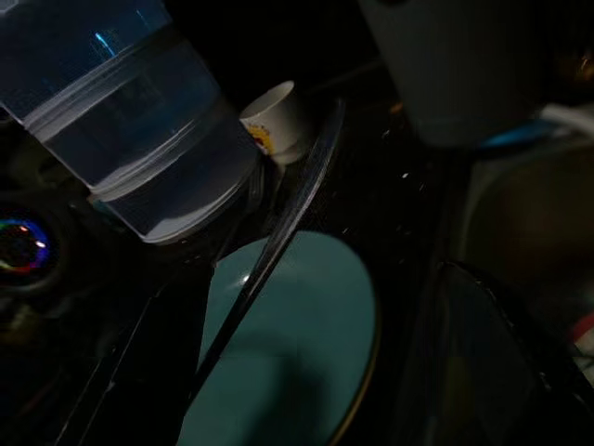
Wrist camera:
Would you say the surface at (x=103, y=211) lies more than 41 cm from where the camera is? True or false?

true

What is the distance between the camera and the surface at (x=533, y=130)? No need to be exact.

33 cm

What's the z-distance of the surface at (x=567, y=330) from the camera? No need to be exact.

36 cm

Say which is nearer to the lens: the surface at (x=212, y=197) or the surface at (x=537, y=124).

the surface at (x=537, y=124)

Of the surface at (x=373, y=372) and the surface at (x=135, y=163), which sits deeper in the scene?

the surface at (x=135, y=163)

